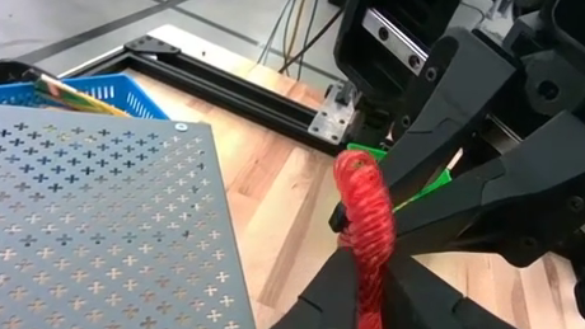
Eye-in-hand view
the point at column 403, row 75 z distance from camera - 17.9 cm.
the point at column 220, row 155 z distance from camera - 52.7 cm.
the point at column 433, row 292 z distance from camera - 7.4 cm.
the point at column 59, row 67 z distance from camera - 217.4 cm.
the point at column 87, row 29 z distance from camera - 253.5 cm.
the point at column 55, row 17 z distance from camera - 254.6 cm.
distance camera to the point at column 15, row 208 - 22.3 cm.
direct distance the point at column 15, row 208–the point at column 87, row 29 - 265.5 cm.
